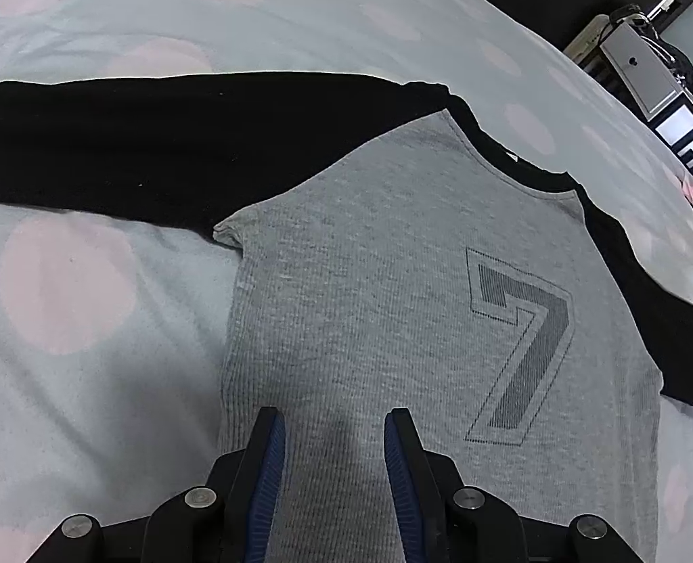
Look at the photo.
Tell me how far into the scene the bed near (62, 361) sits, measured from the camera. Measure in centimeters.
It's roughly 13.0 cm from the lens.
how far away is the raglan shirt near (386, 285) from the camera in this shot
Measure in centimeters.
The camera is 21.1 cm from the raglan shirt near (386, 285).
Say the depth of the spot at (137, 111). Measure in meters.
Close to 0.192 m.
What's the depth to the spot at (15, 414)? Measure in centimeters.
Around 11.2 cm.
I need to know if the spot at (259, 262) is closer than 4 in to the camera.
No.
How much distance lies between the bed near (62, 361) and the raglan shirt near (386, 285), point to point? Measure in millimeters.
That's roughly 152 mm.
